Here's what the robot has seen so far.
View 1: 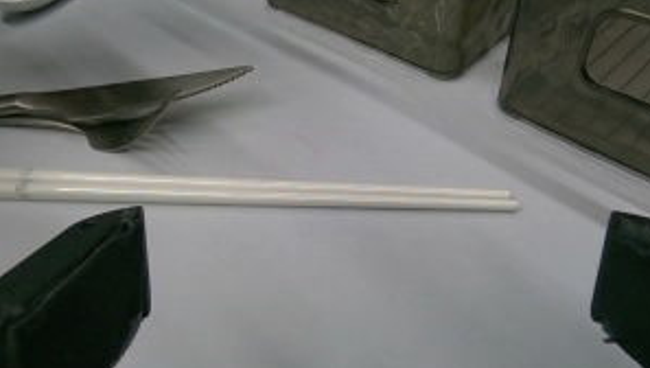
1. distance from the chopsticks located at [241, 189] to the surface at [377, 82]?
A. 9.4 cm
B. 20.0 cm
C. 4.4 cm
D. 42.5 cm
A
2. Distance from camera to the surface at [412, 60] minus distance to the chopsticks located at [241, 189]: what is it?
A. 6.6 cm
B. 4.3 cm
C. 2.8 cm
B
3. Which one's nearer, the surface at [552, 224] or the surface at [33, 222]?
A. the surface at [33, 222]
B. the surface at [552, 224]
B
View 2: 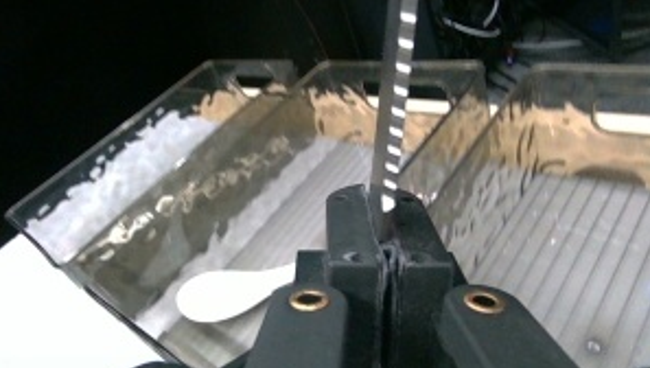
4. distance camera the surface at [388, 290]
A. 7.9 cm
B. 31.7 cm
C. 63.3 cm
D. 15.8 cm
A
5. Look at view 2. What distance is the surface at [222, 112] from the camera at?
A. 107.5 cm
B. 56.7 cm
B
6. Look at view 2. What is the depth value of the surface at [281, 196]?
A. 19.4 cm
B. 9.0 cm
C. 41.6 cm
C
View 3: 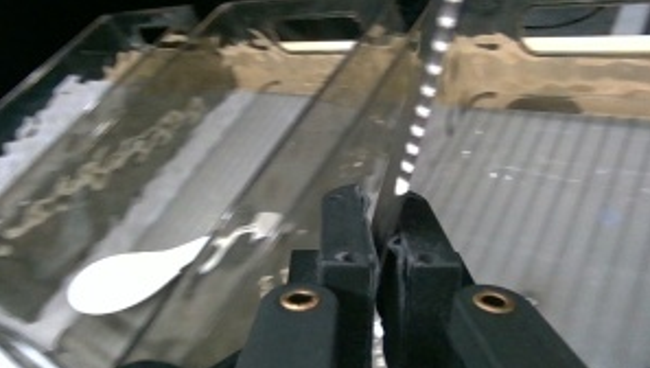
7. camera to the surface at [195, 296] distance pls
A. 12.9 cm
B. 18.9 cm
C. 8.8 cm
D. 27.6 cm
B
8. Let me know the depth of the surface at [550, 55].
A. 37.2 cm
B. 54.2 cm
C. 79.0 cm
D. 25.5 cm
D
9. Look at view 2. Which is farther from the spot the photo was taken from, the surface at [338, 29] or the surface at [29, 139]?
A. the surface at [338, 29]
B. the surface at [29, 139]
A
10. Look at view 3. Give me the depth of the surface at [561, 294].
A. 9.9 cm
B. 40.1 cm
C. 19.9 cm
C
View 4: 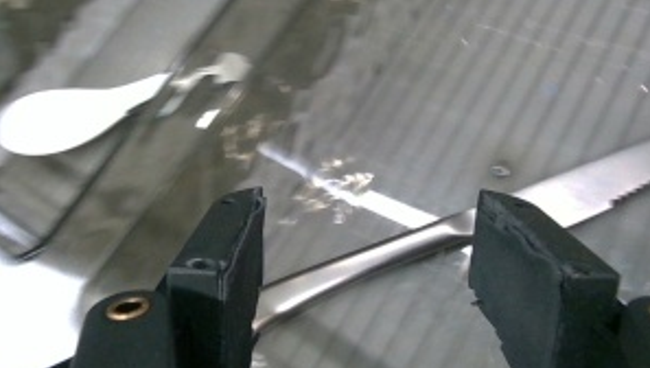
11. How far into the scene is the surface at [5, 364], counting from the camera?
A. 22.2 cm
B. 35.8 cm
A
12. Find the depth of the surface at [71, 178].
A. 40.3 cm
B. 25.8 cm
B
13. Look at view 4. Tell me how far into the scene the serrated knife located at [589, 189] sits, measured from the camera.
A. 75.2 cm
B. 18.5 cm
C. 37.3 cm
B
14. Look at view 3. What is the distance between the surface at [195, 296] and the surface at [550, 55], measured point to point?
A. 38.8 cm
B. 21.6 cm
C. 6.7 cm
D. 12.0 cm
B
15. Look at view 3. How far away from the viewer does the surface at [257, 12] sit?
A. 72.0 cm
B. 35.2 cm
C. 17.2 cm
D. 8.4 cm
B
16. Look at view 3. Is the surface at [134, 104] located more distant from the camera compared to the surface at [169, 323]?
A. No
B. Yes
B
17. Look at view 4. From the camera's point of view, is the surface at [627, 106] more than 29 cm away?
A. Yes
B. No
B
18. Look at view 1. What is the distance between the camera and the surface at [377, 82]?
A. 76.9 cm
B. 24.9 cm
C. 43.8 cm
B
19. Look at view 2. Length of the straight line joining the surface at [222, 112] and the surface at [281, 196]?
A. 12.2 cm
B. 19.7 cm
B
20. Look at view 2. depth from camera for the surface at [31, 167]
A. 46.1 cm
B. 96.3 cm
B
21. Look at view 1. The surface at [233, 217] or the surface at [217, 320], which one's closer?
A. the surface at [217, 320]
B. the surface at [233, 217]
A
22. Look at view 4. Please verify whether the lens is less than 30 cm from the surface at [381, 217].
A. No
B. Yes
B
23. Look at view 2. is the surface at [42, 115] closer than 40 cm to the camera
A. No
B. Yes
A
